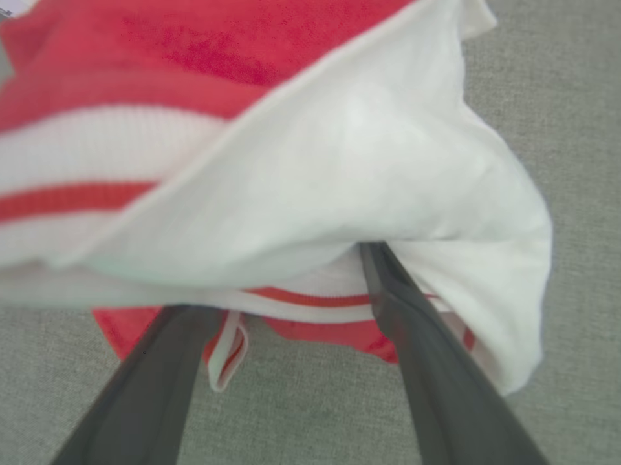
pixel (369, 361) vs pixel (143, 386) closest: pixel (143, 386)
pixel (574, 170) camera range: 11.5 centimeters
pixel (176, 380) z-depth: 6.6 centimeters
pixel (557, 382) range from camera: 10.9 centimeters
